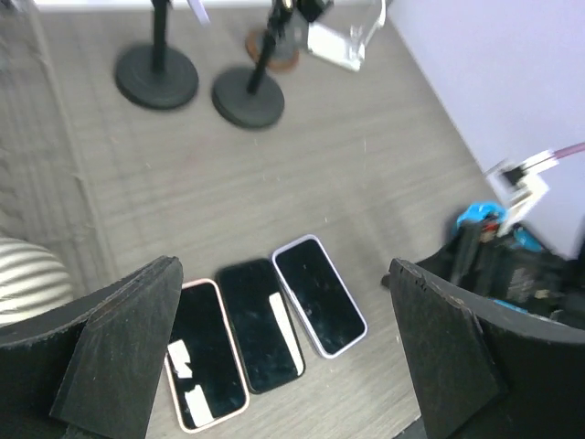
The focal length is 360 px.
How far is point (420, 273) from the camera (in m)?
0.12
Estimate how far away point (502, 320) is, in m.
0.08
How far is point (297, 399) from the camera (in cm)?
42.0
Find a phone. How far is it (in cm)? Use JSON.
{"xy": [332, 317], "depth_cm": 46.0}
